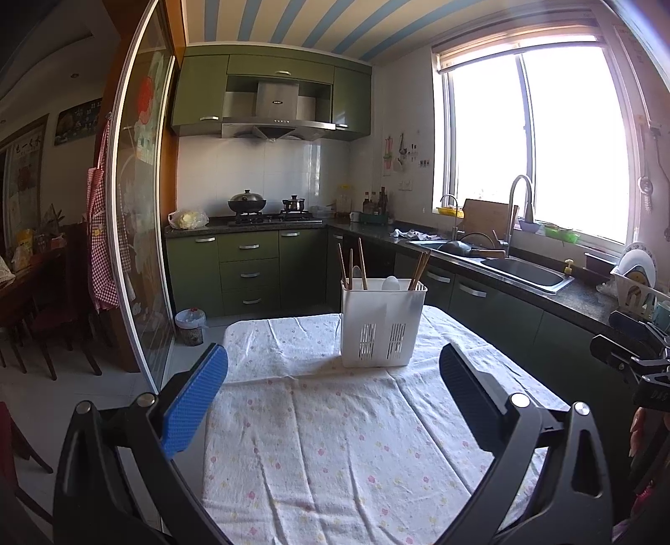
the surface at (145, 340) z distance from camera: 1.018 meters
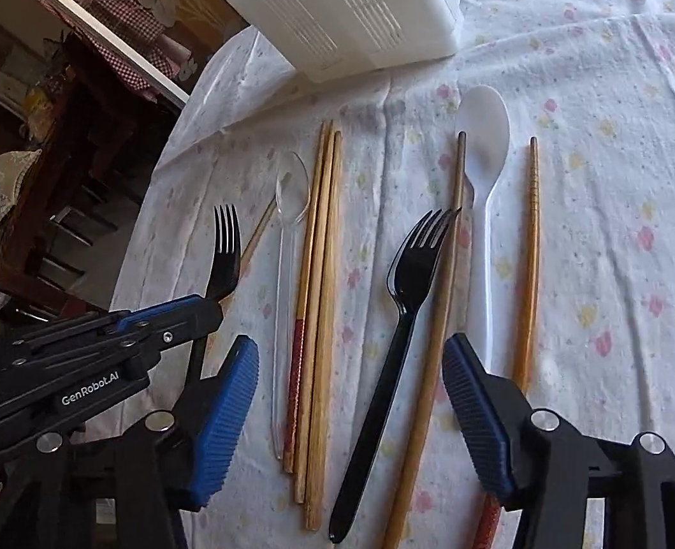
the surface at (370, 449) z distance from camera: 0.163 meters
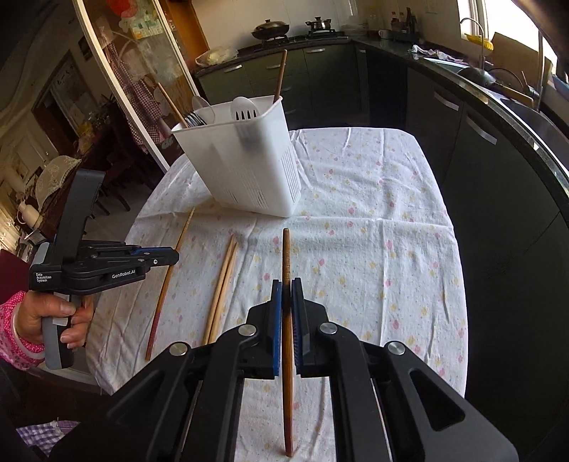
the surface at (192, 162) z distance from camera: 0.273 meters
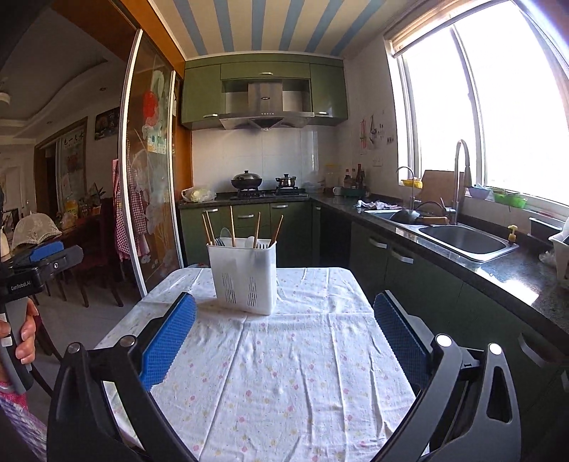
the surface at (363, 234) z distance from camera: 1.045 meters
